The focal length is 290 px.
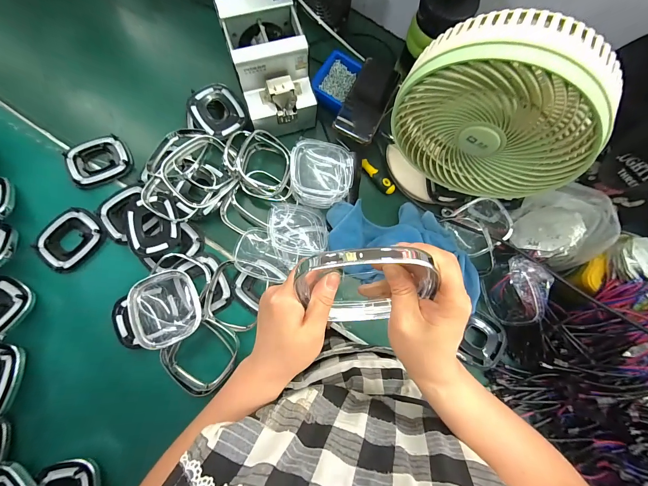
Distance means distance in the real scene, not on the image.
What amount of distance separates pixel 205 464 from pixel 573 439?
627 millimetres

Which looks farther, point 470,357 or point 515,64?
point 470,357

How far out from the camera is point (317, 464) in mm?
214

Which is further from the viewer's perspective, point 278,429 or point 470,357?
point 470,357

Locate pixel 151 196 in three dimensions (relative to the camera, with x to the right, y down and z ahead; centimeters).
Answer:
(-30.7, -8.2, 51.1)

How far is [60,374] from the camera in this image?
0.496 metres

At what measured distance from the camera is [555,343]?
51.7cm

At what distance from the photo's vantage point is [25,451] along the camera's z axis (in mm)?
448

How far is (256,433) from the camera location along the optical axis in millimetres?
233

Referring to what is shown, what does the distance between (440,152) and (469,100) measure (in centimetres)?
9.7

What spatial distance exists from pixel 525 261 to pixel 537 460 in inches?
13.44

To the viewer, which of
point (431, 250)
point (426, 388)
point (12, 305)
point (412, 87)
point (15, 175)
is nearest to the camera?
point (431, 250)

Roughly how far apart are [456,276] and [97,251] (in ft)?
1.988

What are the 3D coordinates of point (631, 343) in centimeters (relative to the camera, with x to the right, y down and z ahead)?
(48.3, 15.8, 44.9)

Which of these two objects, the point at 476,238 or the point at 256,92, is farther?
the point at 476,238

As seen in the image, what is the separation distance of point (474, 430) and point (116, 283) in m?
0.627

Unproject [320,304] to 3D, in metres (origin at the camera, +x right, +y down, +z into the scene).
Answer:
(-0.003, 0.055, 0.257)

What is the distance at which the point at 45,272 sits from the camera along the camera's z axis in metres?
0.503

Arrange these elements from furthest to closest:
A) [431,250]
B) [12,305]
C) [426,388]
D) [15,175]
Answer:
1. [15,175]
2. [12,305]
3. [426,388]
4. [431,250]

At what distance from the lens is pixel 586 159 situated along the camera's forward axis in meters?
0.303

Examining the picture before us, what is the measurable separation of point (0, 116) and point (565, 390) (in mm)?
1132

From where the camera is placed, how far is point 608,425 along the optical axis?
0.472 meters

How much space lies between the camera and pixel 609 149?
40.8cm
